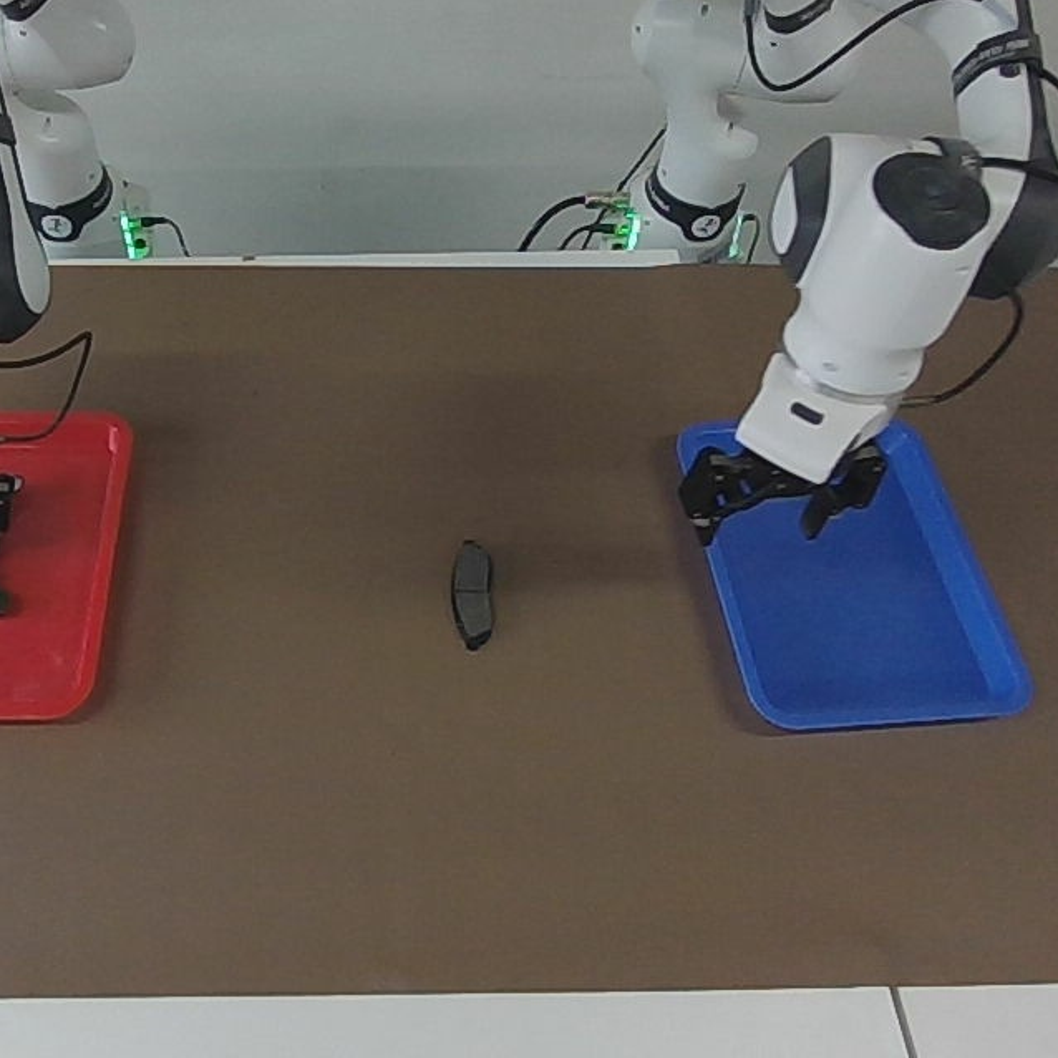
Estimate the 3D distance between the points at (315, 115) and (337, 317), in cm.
75.8
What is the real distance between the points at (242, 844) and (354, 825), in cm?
9.4
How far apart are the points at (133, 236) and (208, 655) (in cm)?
66.5
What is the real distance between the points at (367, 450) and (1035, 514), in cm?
69.6
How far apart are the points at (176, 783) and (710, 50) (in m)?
0.94
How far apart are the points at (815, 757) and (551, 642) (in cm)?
24.8
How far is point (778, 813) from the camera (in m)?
0.87
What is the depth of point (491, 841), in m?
0.85
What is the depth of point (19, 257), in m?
0.79
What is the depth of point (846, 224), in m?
0.61
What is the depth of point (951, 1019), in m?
0.78
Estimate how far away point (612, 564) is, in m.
1.01
